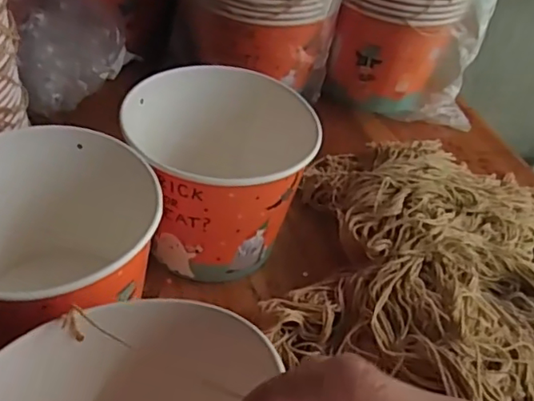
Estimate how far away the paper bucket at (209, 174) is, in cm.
50.5
